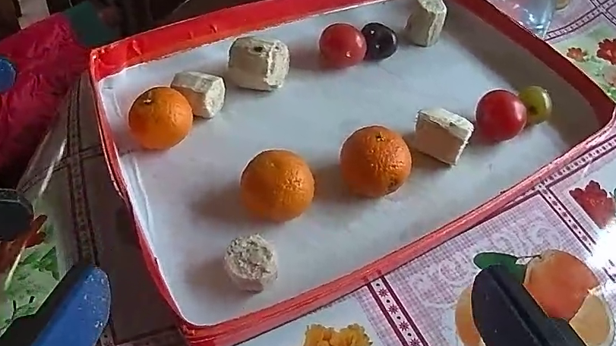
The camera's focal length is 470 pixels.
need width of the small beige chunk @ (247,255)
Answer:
A grasp on the small beige chunk @ (247,255) requires a jaw opening of about 0.9 inches.
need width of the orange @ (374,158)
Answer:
A grasp on the orange @ (374,158) requires a jaw opening of about 1.4 inches.
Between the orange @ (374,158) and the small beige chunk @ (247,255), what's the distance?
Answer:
The real-world distance between the orange @ (374,158) and the small beige chunk @ (247,255) is approximately 3.0 inches.
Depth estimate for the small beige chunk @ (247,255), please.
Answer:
The small beige chunk @ (247,255) lies at roughly 7.6 inches from the camera.
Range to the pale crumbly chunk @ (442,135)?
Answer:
The pale crumbly chunk @ (442,135) appears at a camera distance of 9.5 inches.
